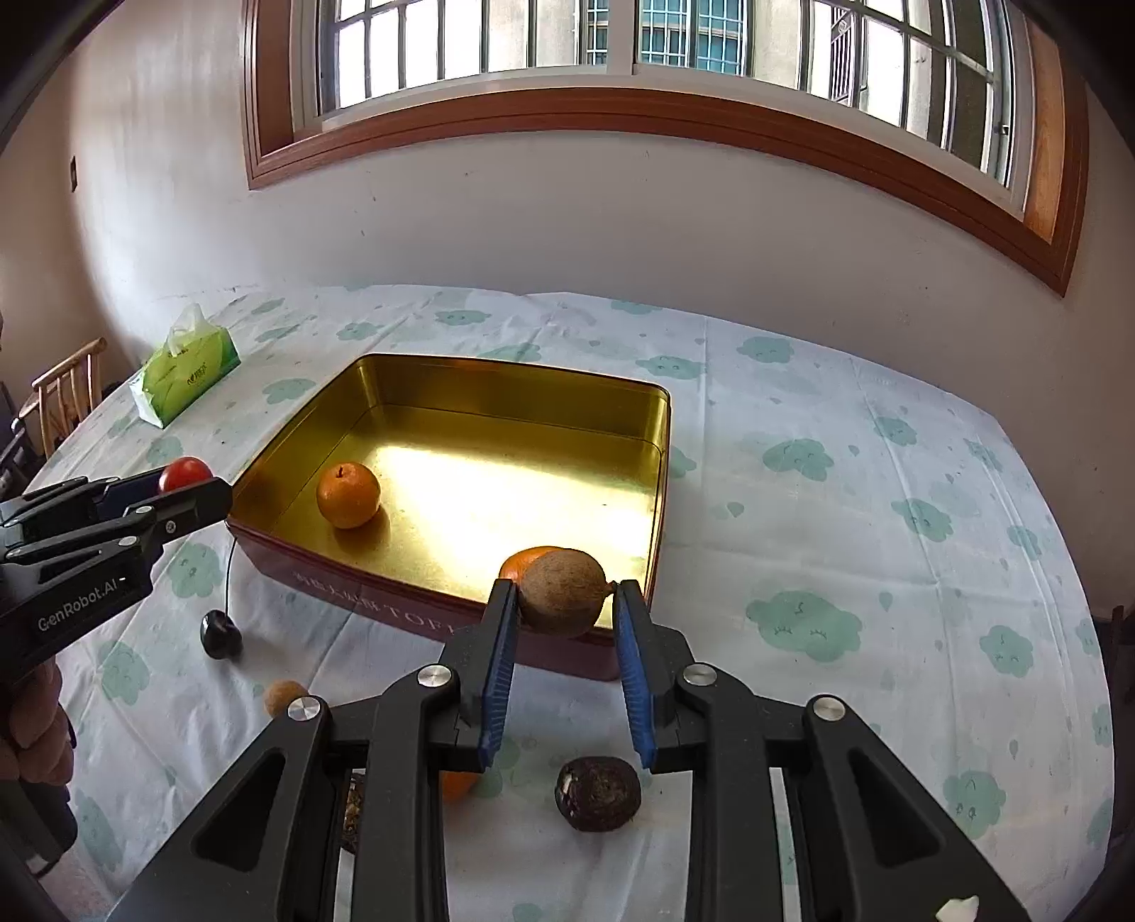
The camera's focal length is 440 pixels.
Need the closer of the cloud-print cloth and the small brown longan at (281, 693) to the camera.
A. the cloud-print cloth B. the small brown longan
B
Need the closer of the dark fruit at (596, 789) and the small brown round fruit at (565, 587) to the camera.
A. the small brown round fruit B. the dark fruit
A
